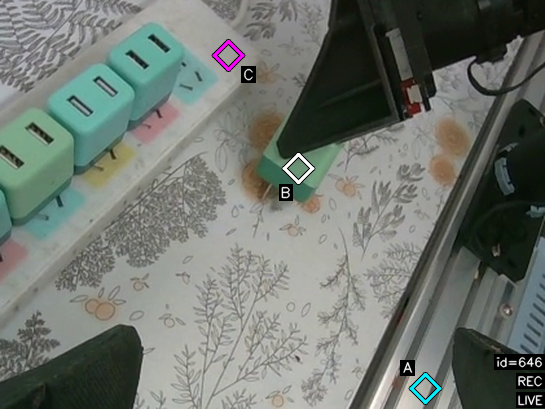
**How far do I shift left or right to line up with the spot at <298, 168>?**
2 mm to the right

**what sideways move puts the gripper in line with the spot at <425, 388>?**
96 mm to the right

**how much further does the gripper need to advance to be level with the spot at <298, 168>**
approx. 194 mm

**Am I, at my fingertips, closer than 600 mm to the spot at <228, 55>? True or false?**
true

